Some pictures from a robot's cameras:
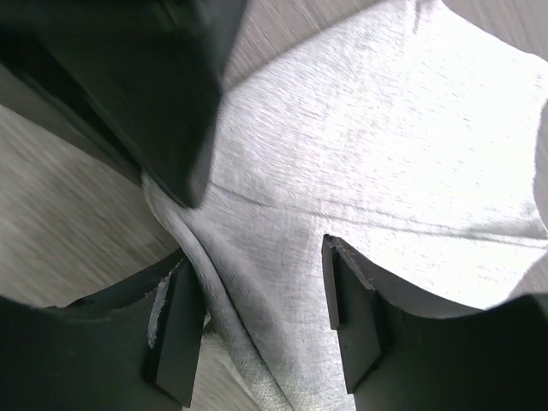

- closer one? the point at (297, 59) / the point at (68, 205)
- The point at (68, 205).
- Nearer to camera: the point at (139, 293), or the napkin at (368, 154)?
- The point at (139, 293).
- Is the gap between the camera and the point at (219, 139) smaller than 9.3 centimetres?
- No.
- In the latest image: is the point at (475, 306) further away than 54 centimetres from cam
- No.
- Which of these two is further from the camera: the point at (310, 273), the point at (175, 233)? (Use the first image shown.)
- The point at (310, 273).
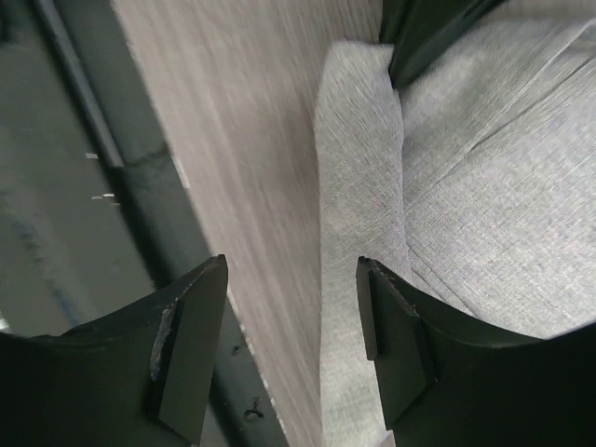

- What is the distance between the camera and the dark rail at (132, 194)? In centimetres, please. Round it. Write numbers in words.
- Twenty-one centimetres.
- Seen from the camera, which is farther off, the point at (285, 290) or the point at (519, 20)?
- The point at (285, 290).
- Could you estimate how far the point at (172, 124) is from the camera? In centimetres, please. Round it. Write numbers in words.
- Nineteen centimetres.
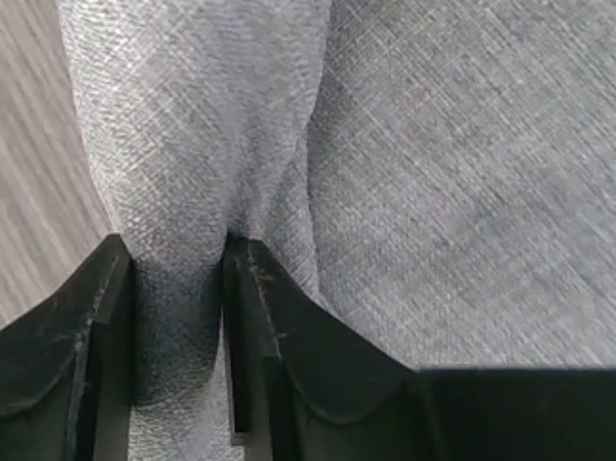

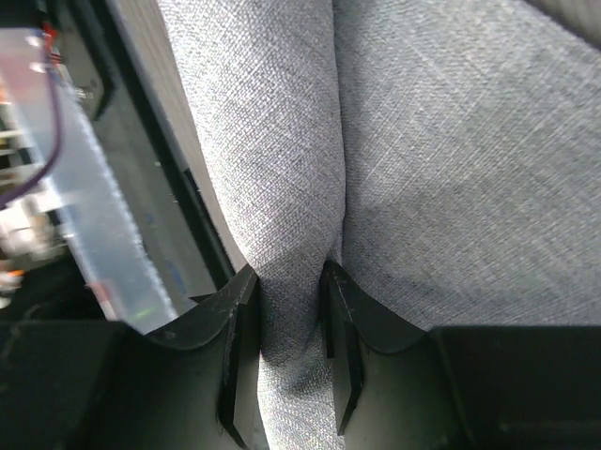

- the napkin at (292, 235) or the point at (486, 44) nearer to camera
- The point at (486, 44).
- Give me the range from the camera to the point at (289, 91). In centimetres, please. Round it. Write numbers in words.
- Ten centimetres.
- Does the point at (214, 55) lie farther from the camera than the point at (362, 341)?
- Yes.
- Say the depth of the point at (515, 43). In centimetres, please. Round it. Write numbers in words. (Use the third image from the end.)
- Sixteen centimetres.
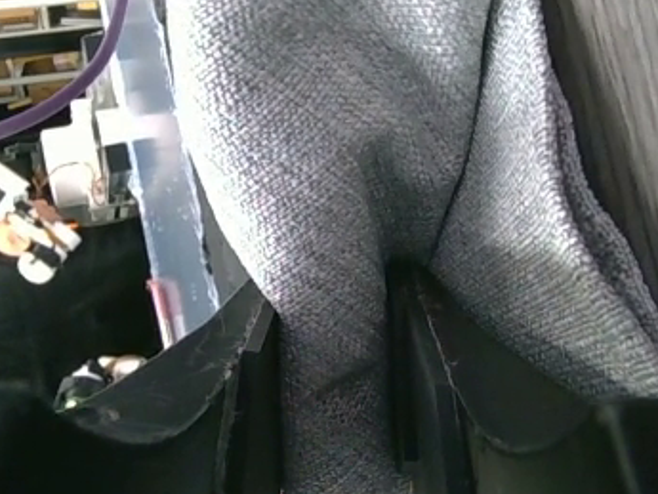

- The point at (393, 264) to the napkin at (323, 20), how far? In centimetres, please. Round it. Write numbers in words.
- Four centimetres.
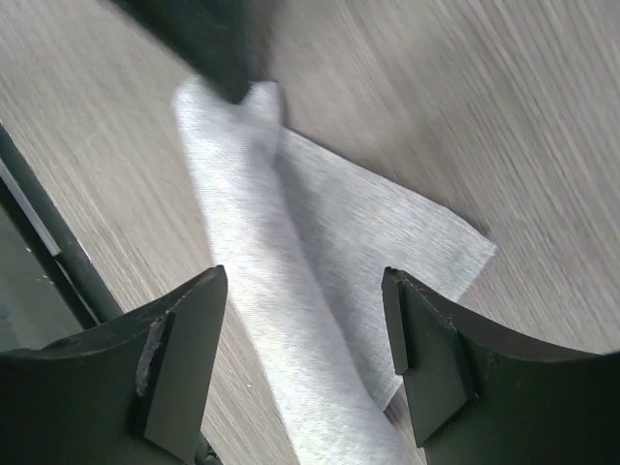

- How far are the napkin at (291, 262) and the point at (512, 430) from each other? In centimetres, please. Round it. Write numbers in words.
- Fourteen centimetres.
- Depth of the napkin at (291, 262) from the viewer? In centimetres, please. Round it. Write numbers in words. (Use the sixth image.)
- Nineteen centimetres.
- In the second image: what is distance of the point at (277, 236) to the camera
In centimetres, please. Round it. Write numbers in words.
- Twenty-one centimetres.
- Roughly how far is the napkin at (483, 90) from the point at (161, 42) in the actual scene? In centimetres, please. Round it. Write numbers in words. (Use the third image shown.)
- Six centimetres.
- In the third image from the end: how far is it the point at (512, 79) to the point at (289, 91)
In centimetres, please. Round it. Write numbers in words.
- Five centimetres.
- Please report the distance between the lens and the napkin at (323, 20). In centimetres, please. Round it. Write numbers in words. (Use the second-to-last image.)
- Nine centimetres.
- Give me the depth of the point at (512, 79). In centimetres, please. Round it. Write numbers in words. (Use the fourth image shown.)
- Eight centimetres.
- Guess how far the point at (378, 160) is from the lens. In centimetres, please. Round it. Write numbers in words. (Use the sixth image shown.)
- Twenty centimetres.
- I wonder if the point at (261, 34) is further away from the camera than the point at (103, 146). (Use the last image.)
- No.
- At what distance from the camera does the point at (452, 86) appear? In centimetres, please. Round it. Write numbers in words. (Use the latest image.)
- Eighteen centimetres.
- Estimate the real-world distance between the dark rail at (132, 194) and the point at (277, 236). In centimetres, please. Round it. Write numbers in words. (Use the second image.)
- Nine centimetres.
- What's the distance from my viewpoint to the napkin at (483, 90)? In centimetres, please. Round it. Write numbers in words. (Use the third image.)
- Fourteen centimetres.
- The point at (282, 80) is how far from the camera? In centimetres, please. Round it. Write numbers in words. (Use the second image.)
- Eighteen centimetres.
